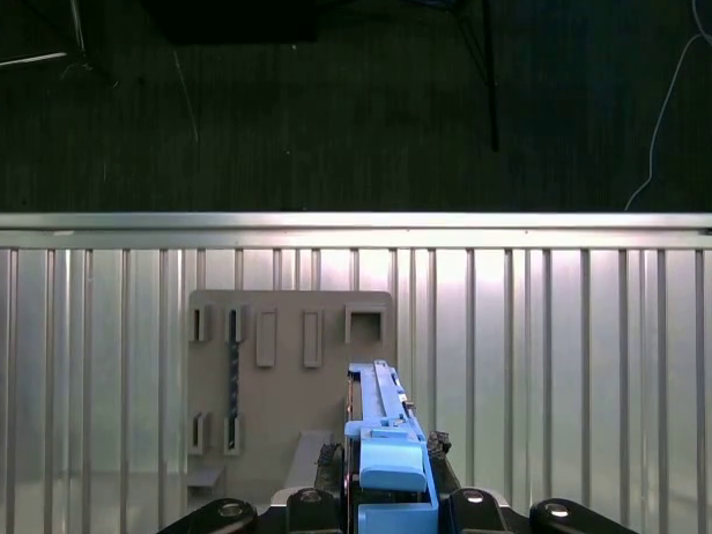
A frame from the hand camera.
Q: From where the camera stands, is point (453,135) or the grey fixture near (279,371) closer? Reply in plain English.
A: Of the two, point (453,135) and the grey fixture near (279,371), the one nearest the camera is the grey fixture near (279,371).
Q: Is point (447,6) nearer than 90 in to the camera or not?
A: yes
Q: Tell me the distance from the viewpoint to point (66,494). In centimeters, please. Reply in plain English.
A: Looking through the camera, point (66,494) is about 46.5 cm away.
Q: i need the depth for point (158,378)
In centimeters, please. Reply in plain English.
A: Relative to the camera, point (158,378) sits at a depth of 46.8 cm.
